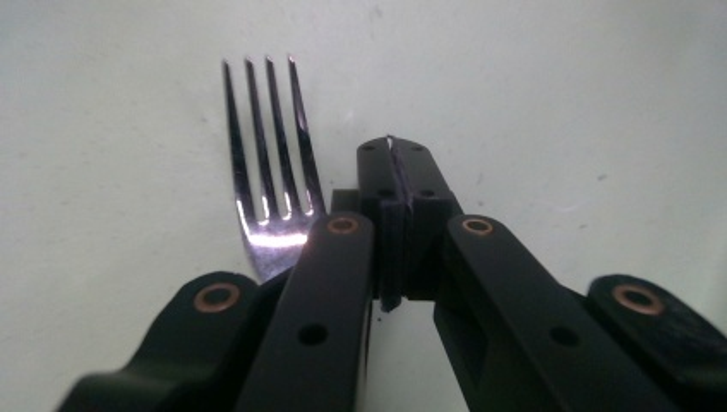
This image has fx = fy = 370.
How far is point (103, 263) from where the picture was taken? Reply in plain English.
Depth: 92 mm.
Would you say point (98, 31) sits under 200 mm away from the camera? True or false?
True.
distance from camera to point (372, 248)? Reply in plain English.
It's 72 mm away.
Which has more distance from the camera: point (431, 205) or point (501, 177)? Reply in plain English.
Farther: point (501, 177)
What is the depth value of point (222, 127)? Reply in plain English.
It's 105 mm away.
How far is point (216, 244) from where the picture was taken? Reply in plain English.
Somewhere near 100 mm.
